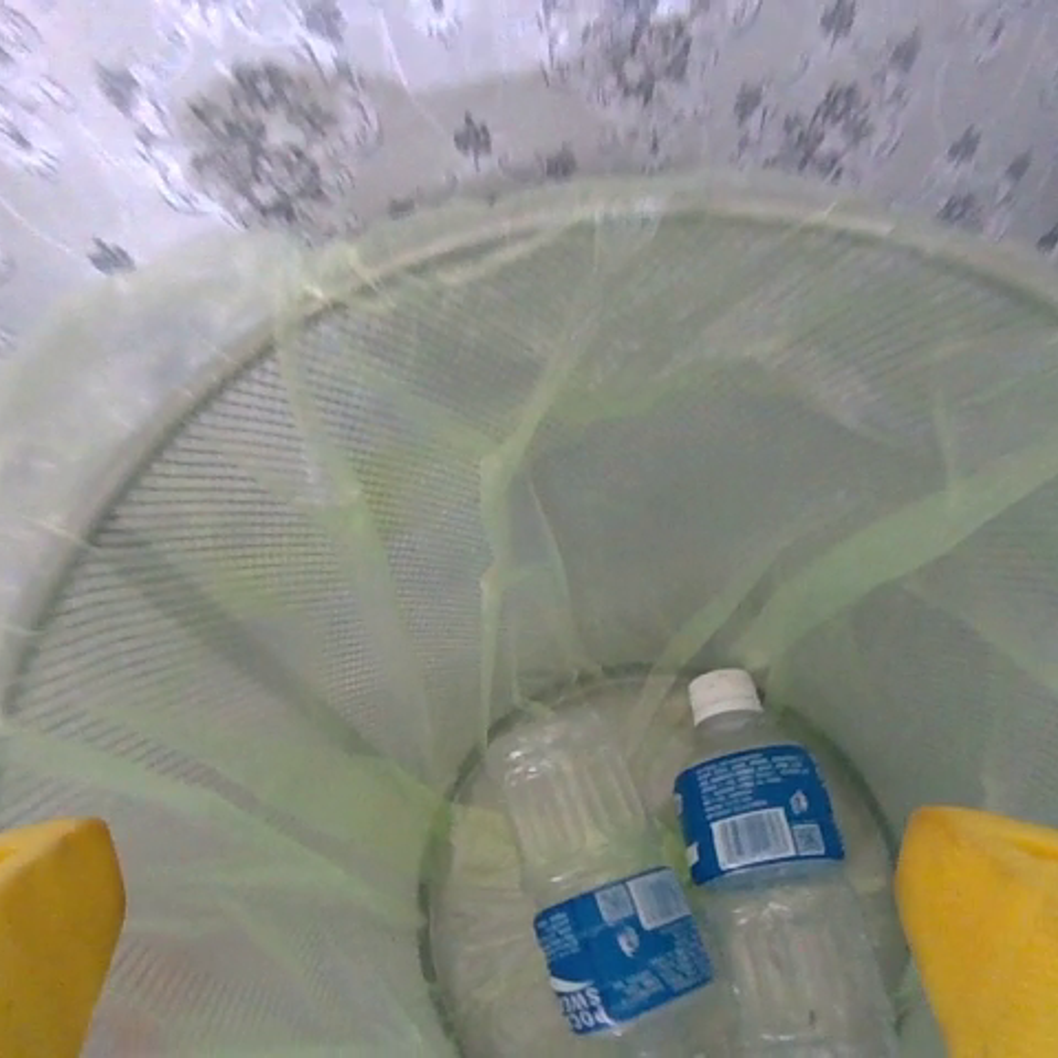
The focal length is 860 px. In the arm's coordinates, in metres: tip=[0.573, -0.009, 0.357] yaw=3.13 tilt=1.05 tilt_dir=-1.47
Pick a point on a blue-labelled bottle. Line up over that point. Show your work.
Blue-labelled bottle: pixel (779, 909)
Where the gripper would land: (653, 1034)
Gap right in the picture ≈ 0.055 m
Gap up in the picture ≈ 0.043 m
Picture right, in the arm's axes = (cos(yaw), sin(yaw)) = (cos(3.13), sin(3.13)) = (-1.000, 0.012)
Picture up, in the arm's axes = (-sin(yaw), cos(yaw)) = (-0.012, -1.000)
Move = gap right × picture right + gap up × picture up = 0.055 × (-1.000, 0.012) + 0.043 × (-0.012, -1.000) = (-0.056, -0.042) m
Goal = tip + move = (0.573, -0.009) + (-0.056, -0.042) = (0.517, -0.051) m
Length of the move = √((-0.056)² + (-0.042)²) = 0.070 m
Already lined up (within 0.02 m)? 0.070 ≥ 0.02, so no
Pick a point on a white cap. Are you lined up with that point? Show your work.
White cap: pixel (726, 688)
Where the gripper would land: (653, 1034)
Gap right in the picture ≈ 0.048 m
Gap up in the picture ≈ 0.138 m
Picture right, in the arm's axes = (cos(yaw), sin(yaw)) = (cos(3.13), sin(3.13)) = (-1.000, 0.012)
Picture up, in the arm's axes = (-sin(yaw), cos(yaw)) = (-0.012, -1.000)
Move = gap right × picture right + gap up × picture up = 0.048 × (-1.000, 0.012) + 0.138 × (-0.012, -1.000) = (-0.050, -0.137) m
Goal = tip + move = (0.573, -0.009) + (-0.050, -0.137) = (0.523, -0.146) m
Length of the move = √((-0.050)² + (-0.137)²) = 0.146 m
Lined up (within 0.02 m)? 0.146 ≥ 0.02, so no
